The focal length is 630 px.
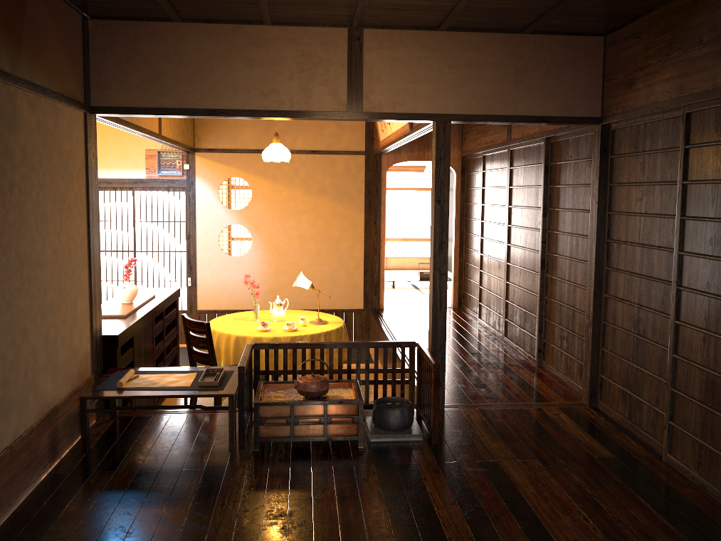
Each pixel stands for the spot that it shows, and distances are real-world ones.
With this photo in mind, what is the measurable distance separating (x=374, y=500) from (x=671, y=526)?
1376 mm

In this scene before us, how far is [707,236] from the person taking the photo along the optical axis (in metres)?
3.25

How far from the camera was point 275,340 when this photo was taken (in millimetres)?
5541

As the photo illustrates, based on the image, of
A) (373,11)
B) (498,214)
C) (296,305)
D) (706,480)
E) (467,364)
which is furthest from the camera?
(296,305)

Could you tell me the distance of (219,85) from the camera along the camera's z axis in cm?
407

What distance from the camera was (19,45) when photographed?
303 centimetres

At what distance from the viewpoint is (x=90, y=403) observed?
3.77 metres

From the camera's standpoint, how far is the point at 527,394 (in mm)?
4843

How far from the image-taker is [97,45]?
3979 millimetres

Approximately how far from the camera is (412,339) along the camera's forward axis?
6.62m

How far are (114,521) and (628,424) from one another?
122 inches

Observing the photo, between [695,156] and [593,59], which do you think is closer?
[695,156]

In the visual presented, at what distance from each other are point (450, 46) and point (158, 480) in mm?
3194

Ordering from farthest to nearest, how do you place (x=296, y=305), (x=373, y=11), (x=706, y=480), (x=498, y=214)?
(x=296, y=305), (x=498, y=214), (x=373, y=11), (x=706, y=480)

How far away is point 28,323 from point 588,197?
378cm

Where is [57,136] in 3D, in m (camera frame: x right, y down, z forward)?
(-1.70, -0.75, 3.52)

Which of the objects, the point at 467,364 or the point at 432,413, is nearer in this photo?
the point at 432,413

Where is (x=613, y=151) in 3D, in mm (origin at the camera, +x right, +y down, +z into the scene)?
(1734, -814, 4308)

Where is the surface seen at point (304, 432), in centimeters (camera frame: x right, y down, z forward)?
(-33, 95, 375)

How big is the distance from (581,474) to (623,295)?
1.31m

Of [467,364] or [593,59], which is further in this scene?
[467,364]

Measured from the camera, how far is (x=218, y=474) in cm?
342

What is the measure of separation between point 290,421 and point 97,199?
6.41ft
